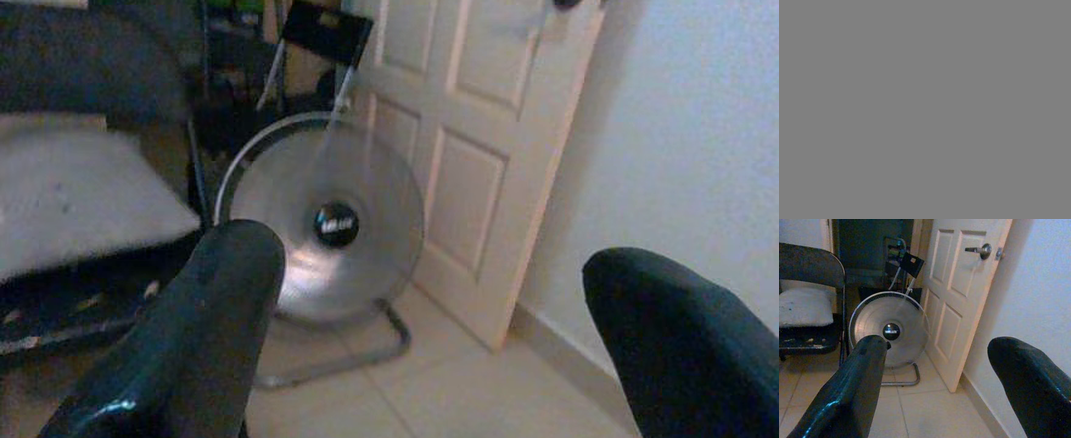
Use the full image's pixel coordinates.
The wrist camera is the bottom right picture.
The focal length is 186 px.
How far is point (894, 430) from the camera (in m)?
0.85
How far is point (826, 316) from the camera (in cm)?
81.9
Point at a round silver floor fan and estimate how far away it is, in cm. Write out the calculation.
Location: (888, 331)
Endpoints: (852, 315), (927, 342)
Apparent size = √((927 - 852)² + (342 - 315)²) = 80 px
Real size ≈ 42.8 cm
Distance = focal length × real size / apparent size = 186 × 42.8 / 80 = 99.5 cm
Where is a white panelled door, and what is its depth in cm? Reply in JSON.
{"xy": [961, 287], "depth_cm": 96.6}
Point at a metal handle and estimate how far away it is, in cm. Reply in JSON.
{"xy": [980, 249], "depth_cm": 79.1}
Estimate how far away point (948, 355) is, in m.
1.11
